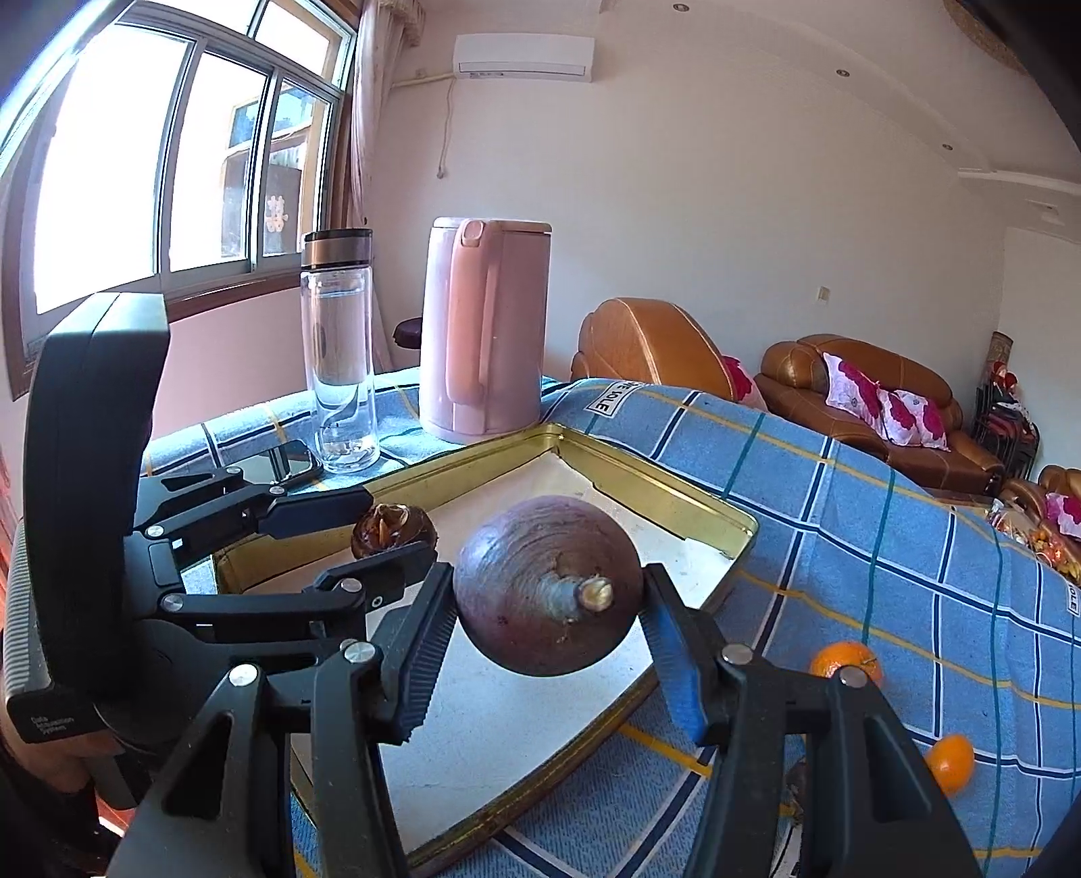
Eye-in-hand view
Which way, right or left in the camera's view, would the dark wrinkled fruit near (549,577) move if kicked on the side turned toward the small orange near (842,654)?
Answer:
Left
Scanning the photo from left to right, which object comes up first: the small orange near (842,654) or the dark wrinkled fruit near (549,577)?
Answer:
The dark wrinkled fruit
